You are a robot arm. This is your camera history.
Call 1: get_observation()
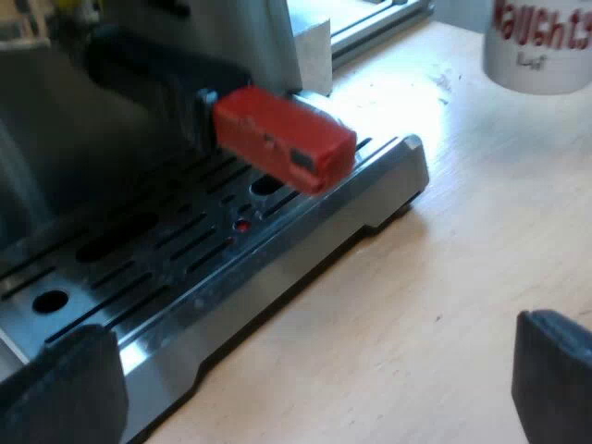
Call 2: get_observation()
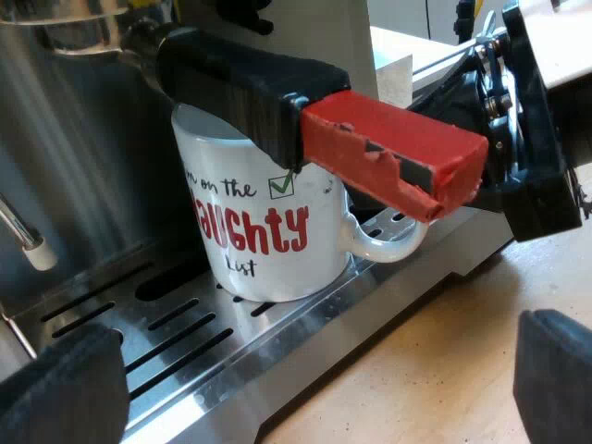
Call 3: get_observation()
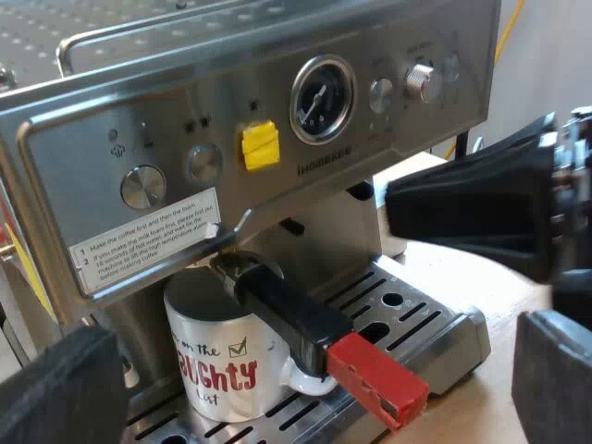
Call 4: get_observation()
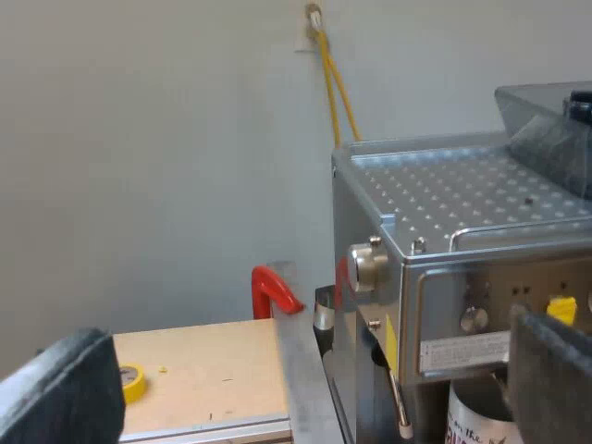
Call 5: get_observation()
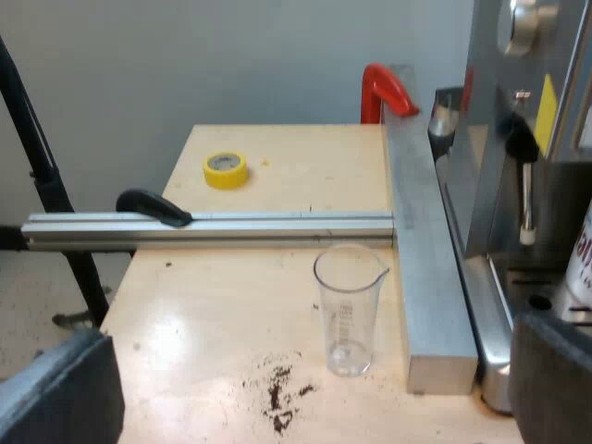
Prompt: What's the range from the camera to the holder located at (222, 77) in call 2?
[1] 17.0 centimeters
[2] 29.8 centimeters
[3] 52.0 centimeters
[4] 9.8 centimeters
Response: [1] 17.0 centimeters

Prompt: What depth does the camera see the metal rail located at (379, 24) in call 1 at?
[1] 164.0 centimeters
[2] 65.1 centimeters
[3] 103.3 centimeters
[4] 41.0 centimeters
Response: [2] 65.1 centimeters

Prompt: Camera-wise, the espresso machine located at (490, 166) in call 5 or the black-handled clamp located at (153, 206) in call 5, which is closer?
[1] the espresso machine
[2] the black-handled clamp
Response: [1] the espresso machine

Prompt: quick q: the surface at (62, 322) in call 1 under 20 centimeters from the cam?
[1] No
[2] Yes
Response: [1] No

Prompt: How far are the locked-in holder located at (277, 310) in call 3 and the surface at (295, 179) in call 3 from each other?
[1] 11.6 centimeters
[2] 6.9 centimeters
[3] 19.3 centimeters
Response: [2] 6.9 centimeters

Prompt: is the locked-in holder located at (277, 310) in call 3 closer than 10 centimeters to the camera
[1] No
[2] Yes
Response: [1] No

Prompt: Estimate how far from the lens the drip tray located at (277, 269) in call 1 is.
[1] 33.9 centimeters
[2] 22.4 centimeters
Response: [1] 33.9 centimeters

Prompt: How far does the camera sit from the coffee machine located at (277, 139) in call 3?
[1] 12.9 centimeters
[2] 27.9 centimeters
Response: [2] 27.9 centimeters

